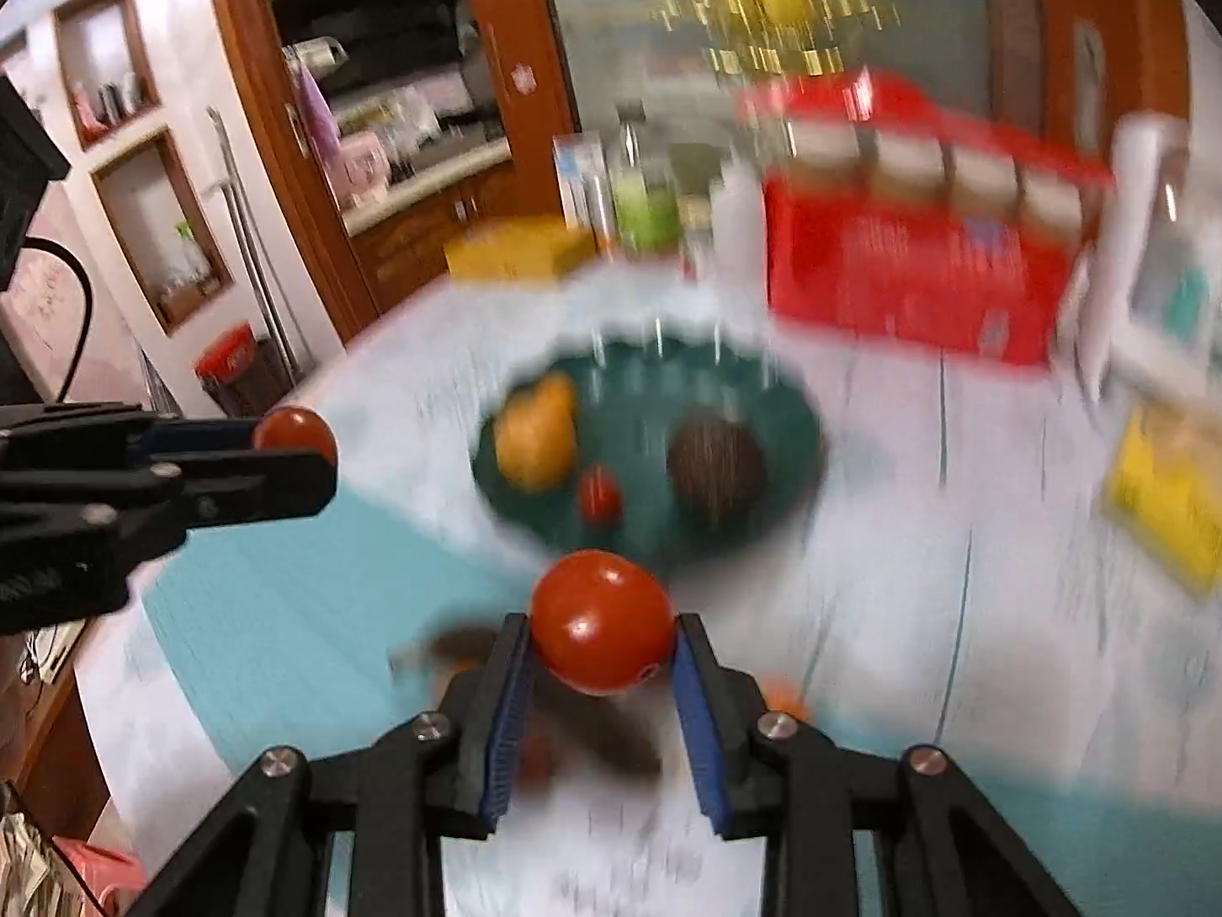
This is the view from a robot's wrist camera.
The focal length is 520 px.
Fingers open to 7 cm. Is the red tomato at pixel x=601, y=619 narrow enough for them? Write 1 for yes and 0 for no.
1
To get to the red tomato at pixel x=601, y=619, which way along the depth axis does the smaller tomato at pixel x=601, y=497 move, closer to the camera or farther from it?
Closer
